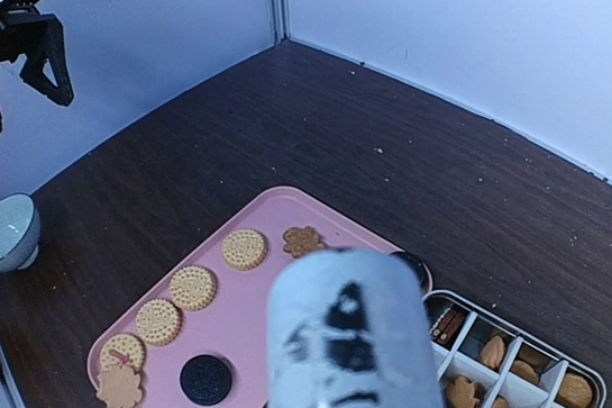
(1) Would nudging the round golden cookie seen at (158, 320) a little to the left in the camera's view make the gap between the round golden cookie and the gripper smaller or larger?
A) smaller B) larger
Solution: B
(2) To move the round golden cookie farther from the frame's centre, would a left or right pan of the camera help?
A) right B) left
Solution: A
